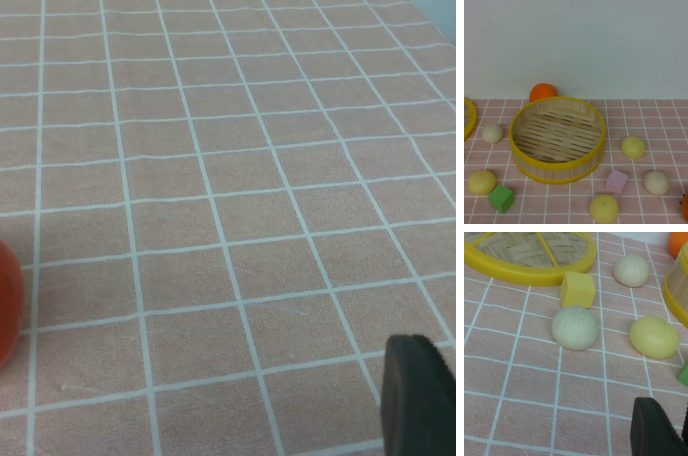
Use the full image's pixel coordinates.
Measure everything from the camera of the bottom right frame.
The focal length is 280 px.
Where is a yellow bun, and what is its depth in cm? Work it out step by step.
Location: (654, 337)
Opposite edges: (630, 326), (677, 348)
Size in pixels = sqrt((677 - 630)**2 + (348 - 326)**2) = 52 px
Physical size ~ 5.8 cm
Distance from the camera = focal length * physical size / size in pixels = 280 * 5.8 / 52 = 31.2 cm
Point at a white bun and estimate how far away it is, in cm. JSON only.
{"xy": [575, 327], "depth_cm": 29.2}
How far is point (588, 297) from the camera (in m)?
0.343
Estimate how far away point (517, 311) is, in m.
0.333
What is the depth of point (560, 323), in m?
0.298
